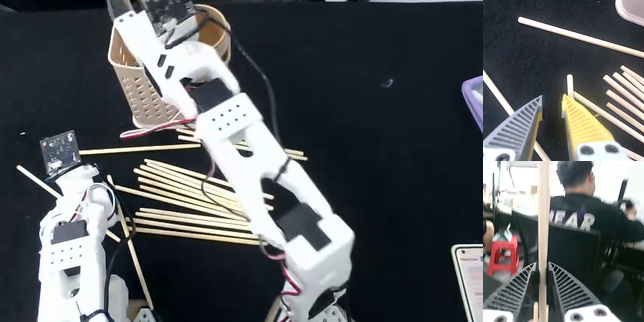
[request] Is the gap between the camera and point x=631, y=263 smaller than 2 meters?
Options: No | Yes
[reply] Yes
[request] camera to point x=500, y=237 distance pls
Options: 0.44 meters | 1.64 meters | 3.17 meters | 0.85 meters
[reply] 1.64 meters
[request] Depth to point x=520, y=199, please.
Options: 4.32 meters | 1.10 meters | 2.18 meters | 8.58 meters
[reply] 2.18 meters
[request] Which is closest to the camera between point x=630, y=261 and point x=578, y=196?
Options: point x=630, y=261 | point x=578, y=196
[reply] point x=578, y=196
[request] camera to point x=566, y=205 distance pls
Options: 0.69 meters | 1.03 meters | 0.46 meters | 0.31 meters
[reply] 0.69 meters
[request] So how far away from us is point x=571, y=223 in this picture?
Options: 0.99 meters | 0.67 meters
[reply] 0.67 meters
[request] Estimate the distance that separates point x=566, y=205 and point x=578, y=196.
Options: 0.07 meters | 0.03 meters
[reply] 0.07 meters
[request] What distance is there between point x=571, y=223 and point x=520, y=199?
Options: 0.99 meters | 0.57 meters | 1.72 meters
[reply] 1.72 meters
